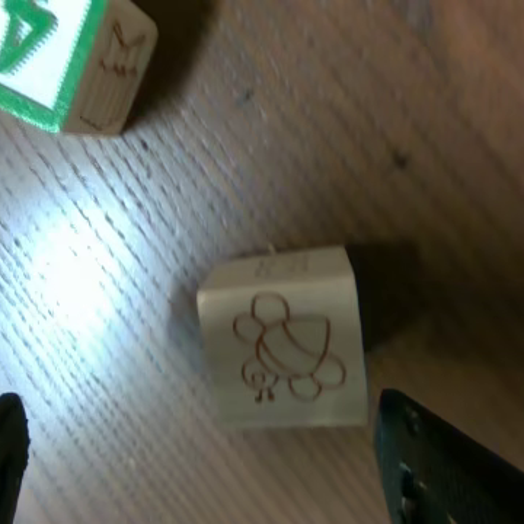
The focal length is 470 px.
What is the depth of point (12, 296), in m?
0.138
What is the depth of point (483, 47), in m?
0.098
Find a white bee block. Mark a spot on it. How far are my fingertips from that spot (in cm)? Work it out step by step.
Where the fingertips would meet: at (191, 433), depth ~ 9.5 cm
White bee block: at (278, 299), depth ~ 9.0 cm
Forward = object depth - fingertip depth = 9.0 - 9.5 = -0.5 cm
Right of the fingertips ~ 1.7 cm
Down from the fingertips ~ -2.7 cm
Total distance = sqrt(forward**2 + right**2 + down**2) = sqrt((-0.5)**2 + 1.7**2 + (-2.7)**2) = 3.2 cm
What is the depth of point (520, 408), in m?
0.111
